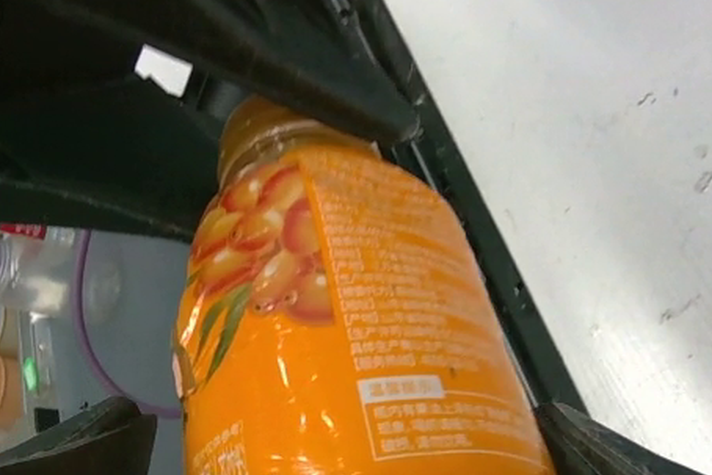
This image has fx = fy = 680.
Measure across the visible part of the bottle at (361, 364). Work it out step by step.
Physical size: about 5.7 cm
Edge pixels: (178, 379), (506, 353)
Apparent size = sqrt((506 - 178)^2 + (379 - 353)^2) = 329 px
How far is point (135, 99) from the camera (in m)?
0.189
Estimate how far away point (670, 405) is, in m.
0.338
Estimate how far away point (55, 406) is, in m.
0.760
